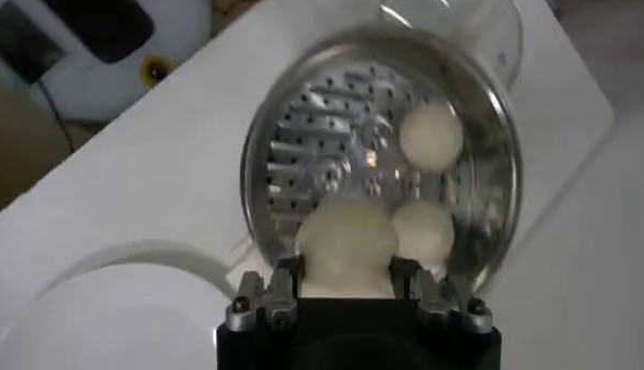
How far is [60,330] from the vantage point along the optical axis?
447mm

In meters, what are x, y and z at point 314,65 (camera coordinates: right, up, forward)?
(-0.007, 0.121, 0.359)

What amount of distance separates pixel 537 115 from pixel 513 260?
0.272 m

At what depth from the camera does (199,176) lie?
0.496m

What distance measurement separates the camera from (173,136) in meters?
0.488

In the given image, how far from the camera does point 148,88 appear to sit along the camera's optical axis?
0.937 metres

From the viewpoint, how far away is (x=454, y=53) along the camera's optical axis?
362 mm

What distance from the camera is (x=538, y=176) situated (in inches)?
25.58

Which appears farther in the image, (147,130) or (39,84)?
(39,84)

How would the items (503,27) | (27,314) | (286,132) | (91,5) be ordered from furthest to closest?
(91,5) → (503,27) → (27,314) → (286,132)

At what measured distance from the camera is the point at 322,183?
1.291ft

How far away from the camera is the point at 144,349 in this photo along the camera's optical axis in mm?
478

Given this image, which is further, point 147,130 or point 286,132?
point 147,130

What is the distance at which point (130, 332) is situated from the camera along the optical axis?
18.54 inches

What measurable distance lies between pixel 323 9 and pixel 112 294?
500 mm

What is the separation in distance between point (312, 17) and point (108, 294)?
48.0 centimetres

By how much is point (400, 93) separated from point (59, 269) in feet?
1.563

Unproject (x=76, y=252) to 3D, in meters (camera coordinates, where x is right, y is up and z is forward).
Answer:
(-0.313, -0.086, 0.459)

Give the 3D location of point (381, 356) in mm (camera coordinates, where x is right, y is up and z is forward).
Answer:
(21, -61, 127)

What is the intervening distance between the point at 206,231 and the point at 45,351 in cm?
23.5

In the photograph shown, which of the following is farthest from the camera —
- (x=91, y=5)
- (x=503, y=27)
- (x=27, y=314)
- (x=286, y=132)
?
(x=91, y=5)

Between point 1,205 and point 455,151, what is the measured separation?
130.7 cm

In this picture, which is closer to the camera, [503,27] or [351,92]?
[351,92]
